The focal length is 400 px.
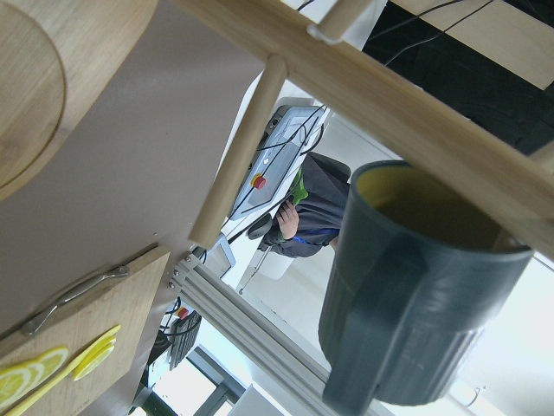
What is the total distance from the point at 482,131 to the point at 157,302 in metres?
0.565

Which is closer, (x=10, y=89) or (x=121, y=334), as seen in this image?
(x=10, y=89)

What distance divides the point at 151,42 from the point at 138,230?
218 millimetres

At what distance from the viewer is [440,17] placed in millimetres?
837

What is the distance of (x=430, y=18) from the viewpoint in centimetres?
84.8

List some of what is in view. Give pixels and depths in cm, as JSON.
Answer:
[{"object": "cup", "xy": [407, 295], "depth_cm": 14.7}]

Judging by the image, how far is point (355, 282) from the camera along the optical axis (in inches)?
6.61

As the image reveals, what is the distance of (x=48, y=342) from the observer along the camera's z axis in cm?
39.2

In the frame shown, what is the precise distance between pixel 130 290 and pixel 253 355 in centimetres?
19.7

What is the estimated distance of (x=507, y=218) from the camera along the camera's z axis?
0.455 feet

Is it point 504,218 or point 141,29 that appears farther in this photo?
point 141,29

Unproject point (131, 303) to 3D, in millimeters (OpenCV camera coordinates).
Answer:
(-182, 116, 501)

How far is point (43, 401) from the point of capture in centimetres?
47.5

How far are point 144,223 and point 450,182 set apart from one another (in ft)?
1.161

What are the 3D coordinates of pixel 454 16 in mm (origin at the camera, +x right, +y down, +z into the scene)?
(364, -398, 823)

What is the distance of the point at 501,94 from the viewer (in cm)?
109.7

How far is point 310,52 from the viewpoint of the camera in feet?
0.494

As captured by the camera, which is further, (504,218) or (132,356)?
(132,356)
